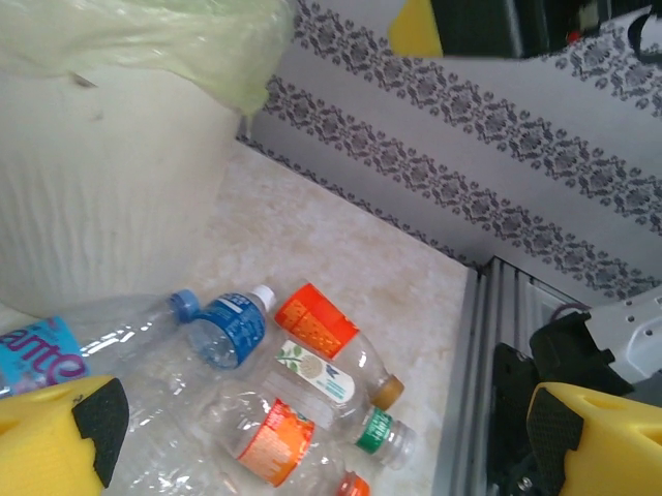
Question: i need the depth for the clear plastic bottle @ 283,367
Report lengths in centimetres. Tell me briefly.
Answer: I'd estimate 36.5 cm.

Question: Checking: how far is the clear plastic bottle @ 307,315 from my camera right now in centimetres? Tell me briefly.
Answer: Approximately 41.6 cm.

